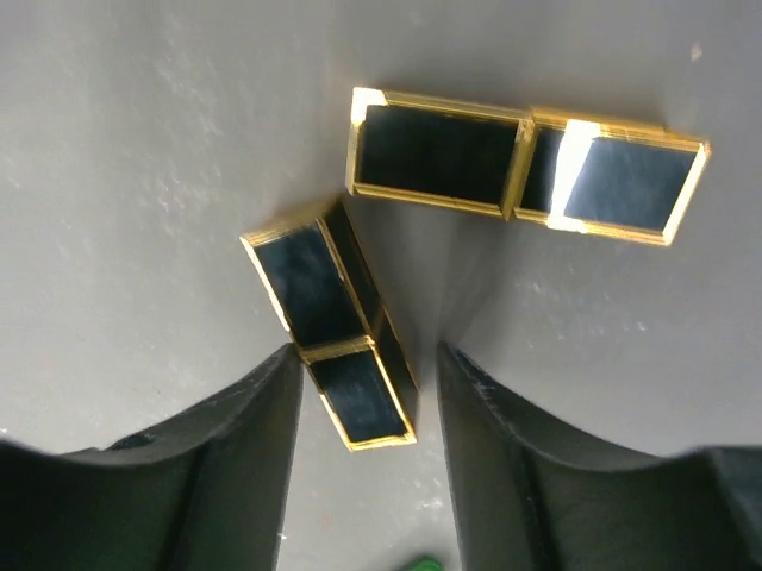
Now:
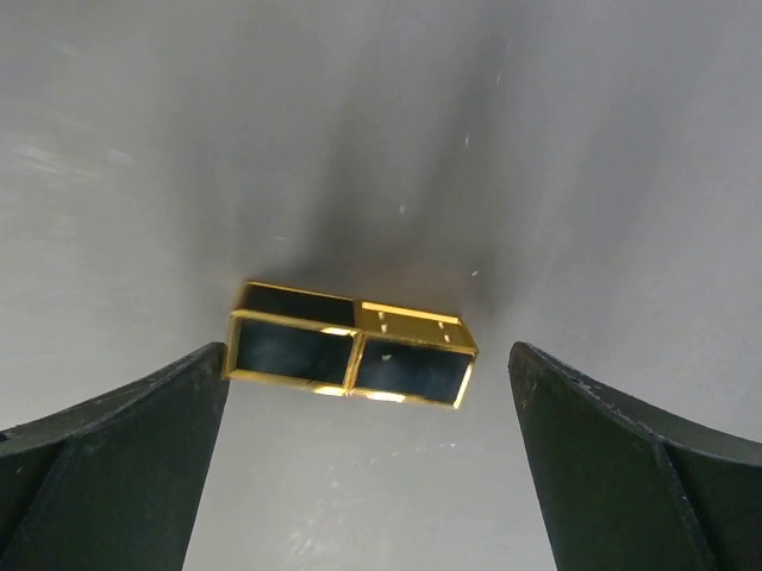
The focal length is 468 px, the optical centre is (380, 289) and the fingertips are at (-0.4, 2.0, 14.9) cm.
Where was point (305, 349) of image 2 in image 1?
[451, 148]
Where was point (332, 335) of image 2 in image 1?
[490, 124]
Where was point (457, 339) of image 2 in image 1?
[670, 134]
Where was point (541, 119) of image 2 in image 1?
out of view
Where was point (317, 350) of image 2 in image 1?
[468, 149]
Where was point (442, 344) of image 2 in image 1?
[652, 136]
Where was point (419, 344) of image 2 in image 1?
[617, 135]
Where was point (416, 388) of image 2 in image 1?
[608, 211]
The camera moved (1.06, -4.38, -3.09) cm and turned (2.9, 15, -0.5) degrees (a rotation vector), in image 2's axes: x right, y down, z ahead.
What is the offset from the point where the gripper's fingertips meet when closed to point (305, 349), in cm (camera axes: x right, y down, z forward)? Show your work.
In image 1: (451, 148)
Lens distortion: small
With the camera's turn undone = (451, 148) rotated by (-2.9, -15, 0.5) degrees = (329, 174)
Disparity in y = 174 - 349 = -175 px
Pixels from centre = 174 - 289 = -115 px
Depth = (focal length * move down - pixels from centre * move ahead) / disparity = (468 * (-4.38) - (-115) * (-3.09)) / (-175) = (-2049.84 - 355.35) / (-175) = -2405.19 / (-175) = 13.7 cm
Right of the camera = (x - centre x) * depth / focal length = (305 - 380) * 13.7 / 468 = -2.2 cm
Down from the camera = (y - centre y) * depth / focal length = (349 - 289) * 13.7 / 468 = 1.8 cm
From the fingertips = (right, down, depth) - fingertips = (-2.2, 1.8, 13.7) - (-0.4, 2.0, 14.9) = (-1.8, -0.2, -1.2) cm
Between the fingers? maybe
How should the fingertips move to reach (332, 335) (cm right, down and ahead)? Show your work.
In image 1: (490, 124)
Lens distortion: small
With the camera's turn undone = (490, 124) rotated by (-2.9, -15, 0.5) degrees = (366, 155)
Disparity in y = 155 - 335 = -180 px
Pixels from centre = 155 - 289 = -134 px
Depth = (focal length * move down - pixels from centre * move ahead) / disparity = (468 * (-4.38) - (-134) * (-3.09)) / (-180) = (-2049.84 - 414.06) / (-180) = -2463.9 / (-180) = 13.7 cm
Right of the camera = (x - centre x) * depth / focal length = (332 - 380) * 13.7 / 468 = -1.4 cm
Down from the camera = (y - centre y) * depth / focal length = (335 - 289) * 13.7 / 468 = 1.3 cm
From the fingertips = (right, down, depth) - fingertips = (-1.4, 1.3, 13.7) - (-0.4, 2.0, 14.9) = (-1.0, -0.7, -1.2) cm
Between the fingers? maybe
